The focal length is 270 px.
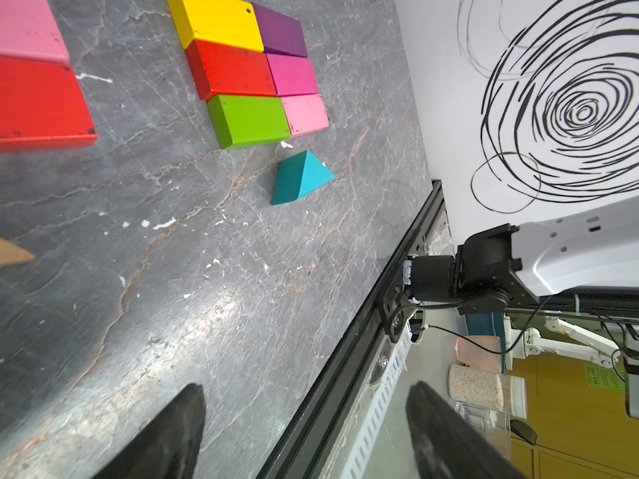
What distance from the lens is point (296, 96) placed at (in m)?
0.229

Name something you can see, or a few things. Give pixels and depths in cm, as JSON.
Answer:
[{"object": "teal wedge", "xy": [300, 178], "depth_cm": 20.6}]

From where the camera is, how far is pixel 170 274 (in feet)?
0.491

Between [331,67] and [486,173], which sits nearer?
[331,67]

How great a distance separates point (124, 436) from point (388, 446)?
31.6 cm

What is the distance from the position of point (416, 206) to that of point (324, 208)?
28.6 centimetres

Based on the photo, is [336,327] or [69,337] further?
[336,327]

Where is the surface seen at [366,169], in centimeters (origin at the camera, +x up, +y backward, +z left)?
(8.5, -35.4, -5.9)

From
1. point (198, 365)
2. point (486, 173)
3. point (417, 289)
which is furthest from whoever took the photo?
point (486, 173)

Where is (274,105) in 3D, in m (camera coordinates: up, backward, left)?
(0.097, -0.207, 0.036)

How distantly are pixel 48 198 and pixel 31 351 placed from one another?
6.1 cm

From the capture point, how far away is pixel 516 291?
0.318m

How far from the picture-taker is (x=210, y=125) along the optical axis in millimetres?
177

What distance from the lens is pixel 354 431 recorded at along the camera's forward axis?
0.277 metres

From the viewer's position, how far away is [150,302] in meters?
0.140

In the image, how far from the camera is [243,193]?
0.195 m

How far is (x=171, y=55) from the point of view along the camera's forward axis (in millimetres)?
160

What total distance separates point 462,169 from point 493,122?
3.77 inches
